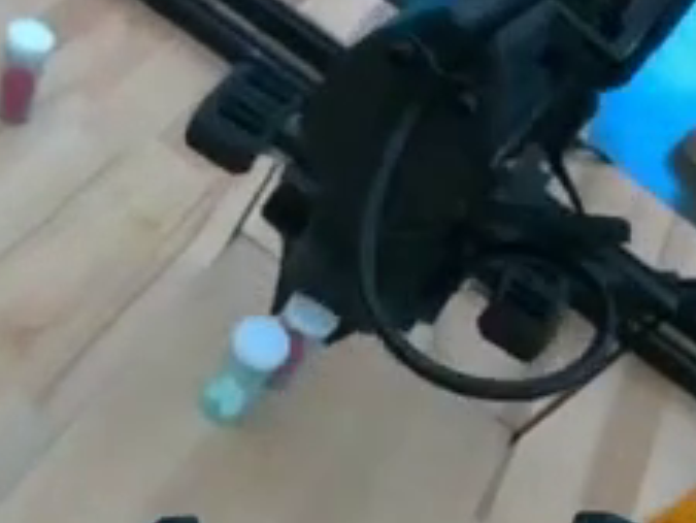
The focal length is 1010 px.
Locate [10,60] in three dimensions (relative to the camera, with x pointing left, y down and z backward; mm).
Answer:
(196, -115, -588)

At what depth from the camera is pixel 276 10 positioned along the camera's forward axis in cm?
78.6

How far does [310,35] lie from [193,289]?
308mm

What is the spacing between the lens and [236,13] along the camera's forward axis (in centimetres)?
76.9

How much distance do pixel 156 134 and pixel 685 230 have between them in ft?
1.528

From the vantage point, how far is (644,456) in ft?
2.249

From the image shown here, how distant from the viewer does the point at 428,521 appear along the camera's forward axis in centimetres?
51.6

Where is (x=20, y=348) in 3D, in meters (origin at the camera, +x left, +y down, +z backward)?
(0.175, 0.046, -0.523)

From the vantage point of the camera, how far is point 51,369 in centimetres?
52.4

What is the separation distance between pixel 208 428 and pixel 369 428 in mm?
93

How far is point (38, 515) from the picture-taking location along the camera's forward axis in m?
0.424

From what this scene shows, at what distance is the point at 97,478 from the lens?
0.448 metres

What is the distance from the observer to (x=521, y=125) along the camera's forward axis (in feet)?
1.097

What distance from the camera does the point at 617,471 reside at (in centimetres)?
66.5

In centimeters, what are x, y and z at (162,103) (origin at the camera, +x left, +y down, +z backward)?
(12.6, -10.4, -68.8)
